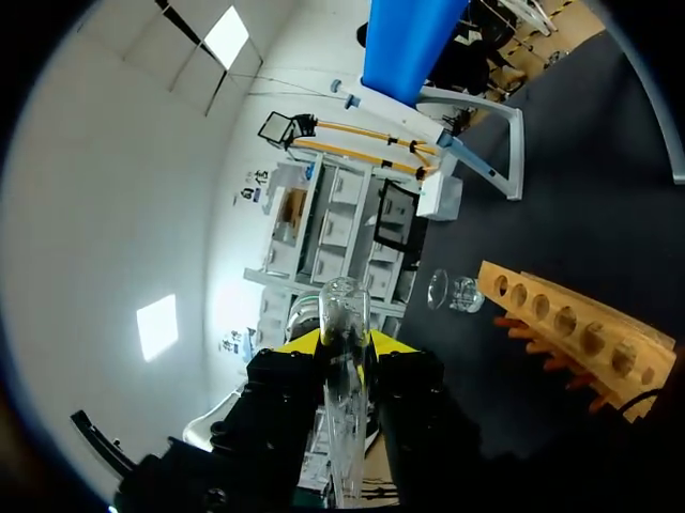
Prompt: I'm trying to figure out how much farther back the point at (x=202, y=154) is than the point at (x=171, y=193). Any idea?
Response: ~0.9 ft

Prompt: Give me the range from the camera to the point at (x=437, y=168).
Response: ~2.0 ft

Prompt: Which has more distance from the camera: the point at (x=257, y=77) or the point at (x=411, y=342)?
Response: the point at (x=257, y=77)

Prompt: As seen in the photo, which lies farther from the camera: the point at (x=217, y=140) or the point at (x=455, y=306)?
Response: the point at (x=217, y=140)

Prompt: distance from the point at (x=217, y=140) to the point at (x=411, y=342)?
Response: ~8.6 ft

